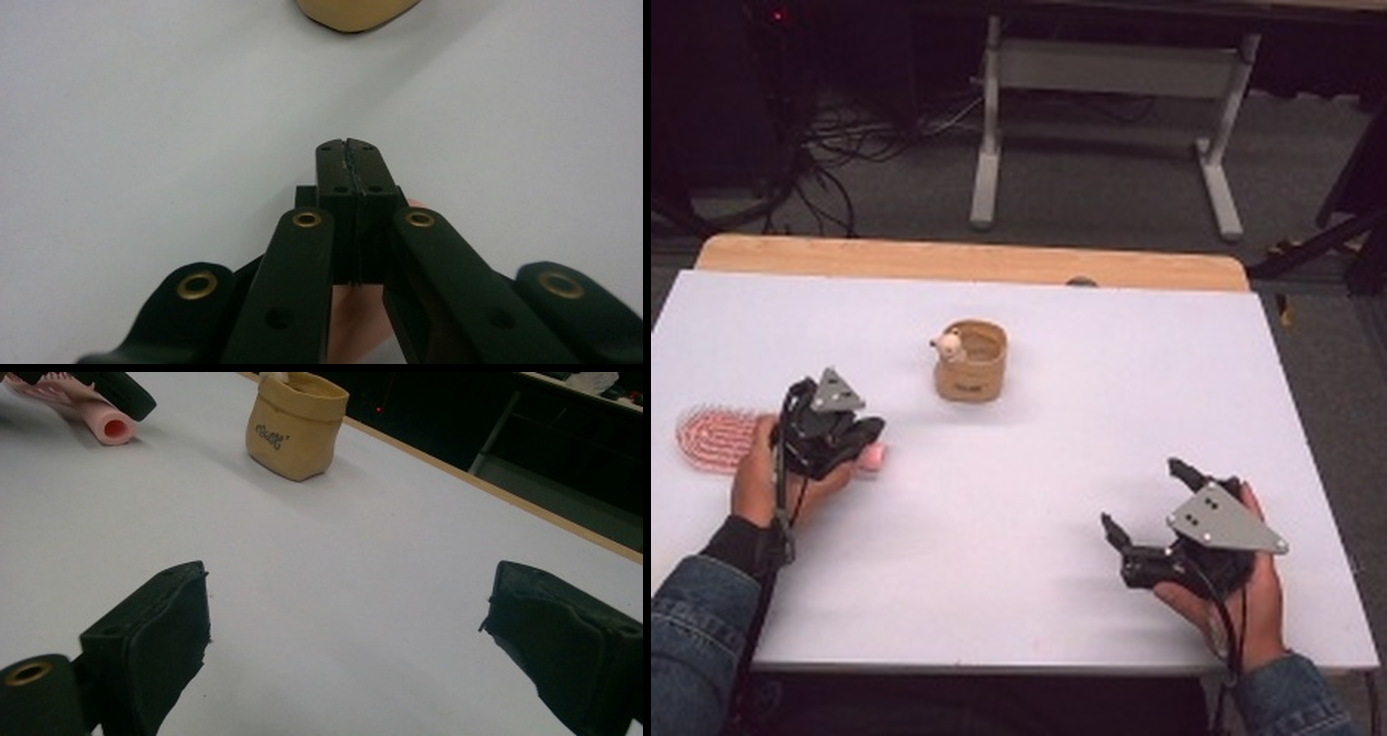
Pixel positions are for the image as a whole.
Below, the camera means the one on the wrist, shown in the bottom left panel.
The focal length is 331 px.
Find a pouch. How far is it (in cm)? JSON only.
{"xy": [294, 430], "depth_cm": 27.4}
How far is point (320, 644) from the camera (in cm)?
17.4
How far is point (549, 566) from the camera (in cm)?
29.1
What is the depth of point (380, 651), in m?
0.179
